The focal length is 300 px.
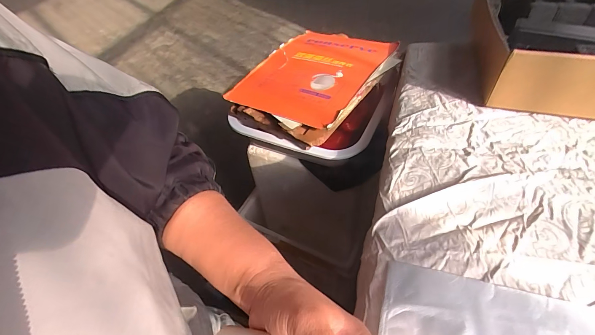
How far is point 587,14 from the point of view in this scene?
1.710 feet

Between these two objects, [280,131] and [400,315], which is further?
[280,131]

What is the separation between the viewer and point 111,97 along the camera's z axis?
0.223 meters

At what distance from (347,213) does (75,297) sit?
544 millimetres

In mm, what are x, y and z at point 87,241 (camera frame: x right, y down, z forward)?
(-108, 38, 153)

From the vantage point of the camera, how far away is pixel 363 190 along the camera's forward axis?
568 millimetres

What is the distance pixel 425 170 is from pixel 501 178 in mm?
85

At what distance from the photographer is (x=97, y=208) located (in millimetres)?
164

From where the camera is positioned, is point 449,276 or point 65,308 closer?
point 65,308

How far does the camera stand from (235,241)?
0.238 m

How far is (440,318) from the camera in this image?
27.0cm

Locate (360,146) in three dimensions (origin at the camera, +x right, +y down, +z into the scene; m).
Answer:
(0.109, -0.037, 0.519)

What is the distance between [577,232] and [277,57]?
1.884ft

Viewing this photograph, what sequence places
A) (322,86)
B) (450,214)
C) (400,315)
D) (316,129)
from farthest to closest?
(322,86), (316,129), (450,214), (400,315)

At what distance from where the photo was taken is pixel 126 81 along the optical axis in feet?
0.792

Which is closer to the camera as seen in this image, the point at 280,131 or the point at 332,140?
the point at 280,131

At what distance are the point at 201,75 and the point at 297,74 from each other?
116.8 centimetres

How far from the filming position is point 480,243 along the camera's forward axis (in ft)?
1.018

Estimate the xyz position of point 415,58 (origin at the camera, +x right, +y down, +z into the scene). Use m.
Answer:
(0.227, -0.210, 0.576)

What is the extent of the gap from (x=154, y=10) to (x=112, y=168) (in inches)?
95.12

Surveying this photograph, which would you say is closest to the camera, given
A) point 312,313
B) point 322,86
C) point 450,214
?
point 312,313

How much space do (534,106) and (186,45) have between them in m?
1.892

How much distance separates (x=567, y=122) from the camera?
16.59 inches
